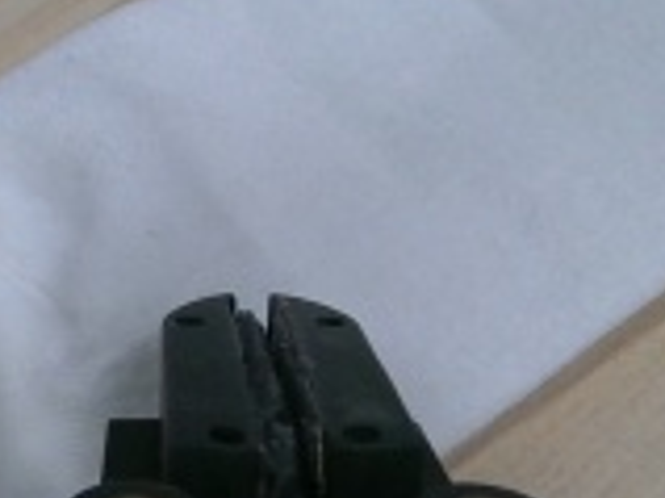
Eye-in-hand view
In this picture, how far from the camera is pixel (604, 282)? -> Approximately 12.9 centimeters.
I'd like the distance from the camera to pixel (495, 140). -> It's about 13.8 centimeters away.
Tell me the distance from the viewpoint to pixel (361, 219). -> It's 13.0 centimeters away.
At what distance from the camera does pixel (449, 177) appear? -> 13.4 centimeters, roughly.
Tell me which of pixel (340, 320) and pixel (165, 177) sits nearer to the lens. -> Pixel (340, 320) is closest.
Pixel (424, 336) from pixel (340, 320), distance? -> Roughly 3.2 centimeters.
